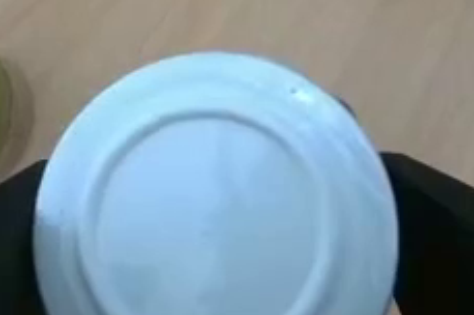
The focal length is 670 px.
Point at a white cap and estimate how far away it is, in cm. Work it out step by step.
Location: (216, 224)
Endpoints: (36, 241), (396, 241)
Size in pixels = 396 - 36 = 360 px
Actual size ≈ 4.3 cm
Distance = focal length * actual size / size in pixels = 670 * 4.3 / 360 = 8.0 cm
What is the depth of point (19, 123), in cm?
20.2
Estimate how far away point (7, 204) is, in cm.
8.5
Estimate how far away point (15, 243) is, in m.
0.079
